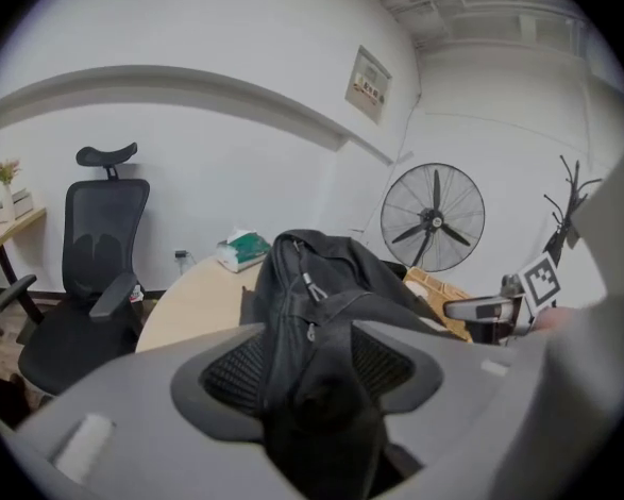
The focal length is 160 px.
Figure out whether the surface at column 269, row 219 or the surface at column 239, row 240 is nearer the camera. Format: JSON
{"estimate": "surface at column 239, row 240"}

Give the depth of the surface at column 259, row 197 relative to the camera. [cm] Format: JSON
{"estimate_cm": 105.9}

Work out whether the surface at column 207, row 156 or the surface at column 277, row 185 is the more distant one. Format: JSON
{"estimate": "surface at column 277, row 185"}

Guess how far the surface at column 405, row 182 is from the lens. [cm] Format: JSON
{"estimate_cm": 97.5}

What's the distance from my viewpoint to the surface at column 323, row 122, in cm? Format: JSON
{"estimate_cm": 97.0}

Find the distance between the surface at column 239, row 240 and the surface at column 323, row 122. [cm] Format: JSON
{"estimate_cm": 108.5}

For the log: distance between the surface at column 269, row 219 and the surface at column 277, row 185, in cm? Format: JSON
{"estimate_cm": 26.4}

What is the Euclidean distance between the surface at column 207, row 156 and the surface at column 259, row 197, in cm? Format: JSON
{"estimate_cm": 42.8}

